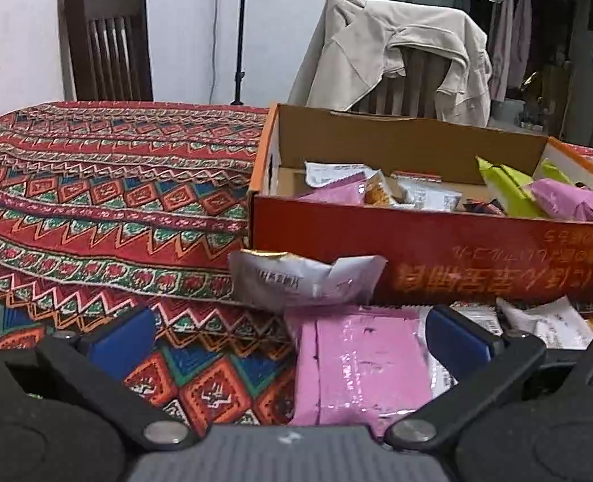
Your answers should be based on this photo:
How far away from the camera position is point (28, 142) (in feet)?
1.529

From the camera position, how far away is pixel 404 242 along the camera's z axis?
0.233 m

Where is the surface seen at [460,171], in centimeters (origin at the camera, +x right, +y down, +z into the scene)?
(18.3, -7.5, 44.4)

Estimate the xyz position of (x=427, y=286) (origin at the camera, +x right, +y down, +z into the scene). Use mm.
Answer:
(80, 29, 253)

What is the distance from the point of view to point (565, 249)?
23.8cm

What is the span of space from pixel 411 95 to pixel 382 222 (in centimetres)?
107.6

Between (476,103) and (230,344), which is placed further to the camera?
(476,103)

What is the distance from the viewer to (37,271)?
252mm

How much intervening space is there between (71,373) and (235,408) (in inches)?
4.88

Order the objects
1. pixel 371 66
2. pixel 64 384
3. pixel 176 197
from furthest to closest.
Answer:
pixel 371 66 > pixel 176 197 > pixel 64 384

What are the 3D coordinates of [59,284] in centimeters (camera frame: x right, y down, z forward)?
(-15.4, 3.1, 24.6)

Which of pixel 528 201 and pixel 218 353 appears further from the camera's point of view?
pixel 528 201

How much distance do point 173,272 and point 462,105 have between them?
1.124 m

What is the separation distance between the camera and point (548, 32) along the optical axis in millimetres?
2941

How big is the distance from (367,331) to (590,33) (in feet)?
13.423

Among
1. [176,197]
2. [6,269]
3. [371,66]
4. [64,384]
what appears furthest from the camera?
[371,66]

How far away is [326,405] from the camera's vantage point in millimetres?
169

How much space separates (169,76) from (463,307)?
1282mm

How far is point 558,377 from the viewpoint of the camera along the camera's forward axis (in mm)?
83

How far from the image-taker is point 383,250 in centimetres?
23.7

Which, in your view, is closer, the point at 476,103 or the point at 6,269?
the point at 6,269

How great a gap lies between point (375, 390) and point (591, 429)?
13.0 cm

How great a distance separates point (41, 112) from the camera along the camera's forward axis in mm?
583
